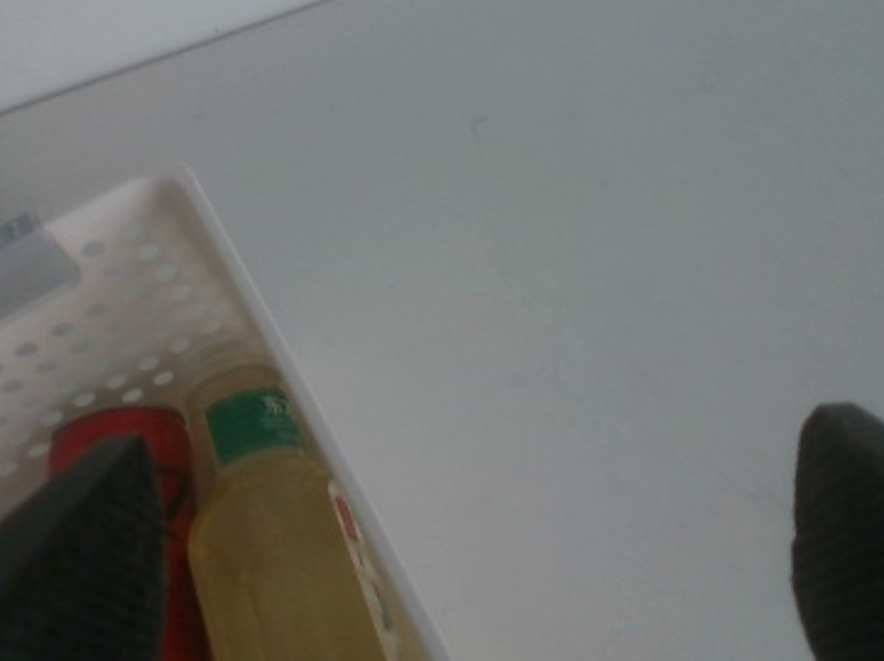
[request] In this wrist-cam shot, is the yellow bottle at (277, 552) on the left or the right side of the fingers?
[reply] left
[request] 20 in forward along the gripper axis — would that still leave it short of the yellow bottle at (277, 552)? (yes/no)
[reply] no
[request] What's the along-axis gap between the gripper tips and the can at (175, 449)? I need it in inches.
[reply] approximately 11.1 in
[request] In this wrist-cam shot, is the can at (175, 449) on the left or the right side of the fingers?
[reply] left
